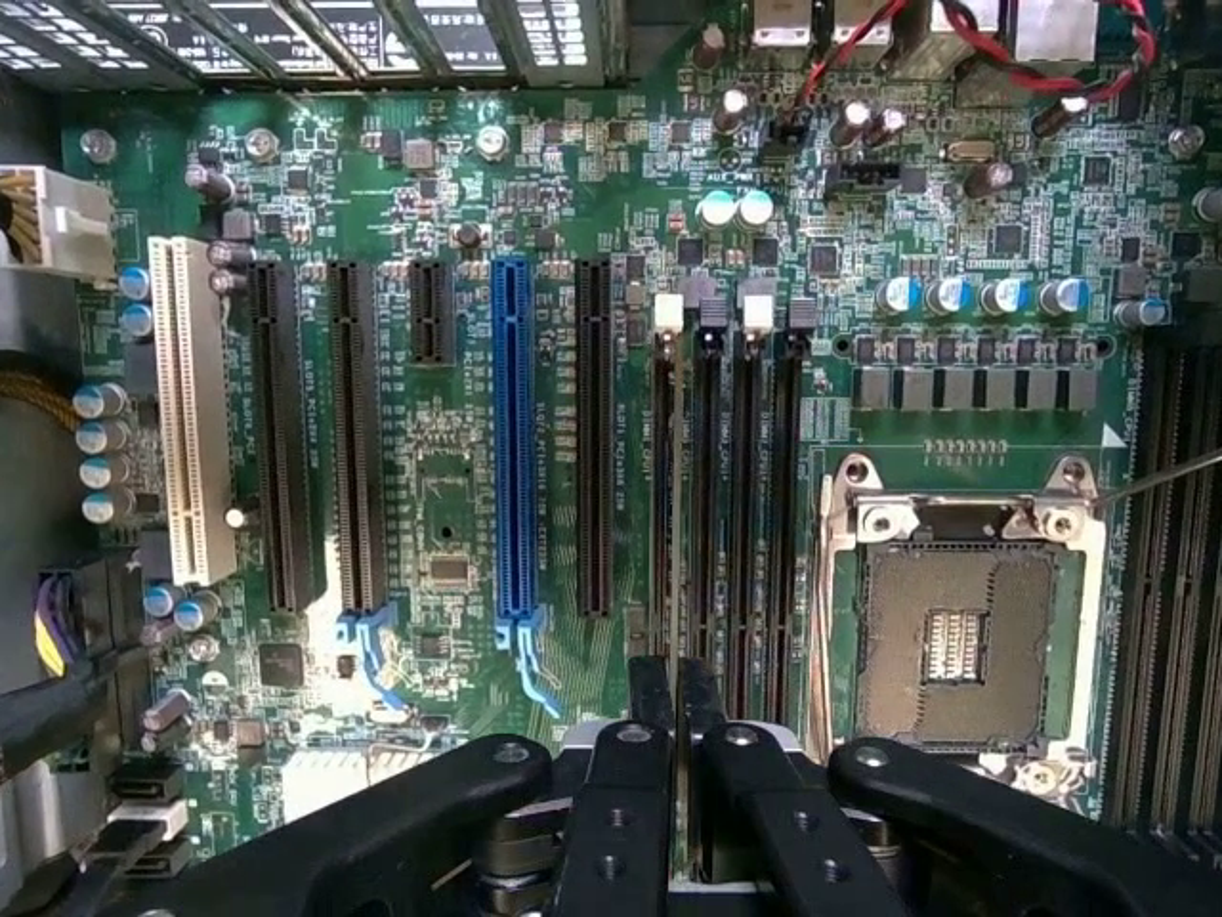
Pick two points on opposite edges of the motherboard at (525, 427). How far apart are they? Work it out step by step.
True size ≈ 26.5 cm
Opposite edges: (90, 446), (1137, 401)
Apparent size = √((1137 - 90)² + (446 - 401)²) = 1048 px
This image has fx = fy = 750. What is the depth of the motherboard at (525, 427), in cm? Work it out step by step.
Distance = focal length × true size / apparent size = 750 × 26.5 / 1048 = 19.0 cm
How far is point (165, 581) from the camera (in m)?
0.198
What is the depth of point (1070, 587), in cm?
19.6
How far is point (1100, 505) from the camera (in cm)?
18.8
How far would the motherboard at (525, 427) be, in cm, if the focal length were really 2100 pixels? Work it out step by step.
Distance = focal length × true size / apparent size = 2100 × 26.5 / 1048 = 53.1 cm
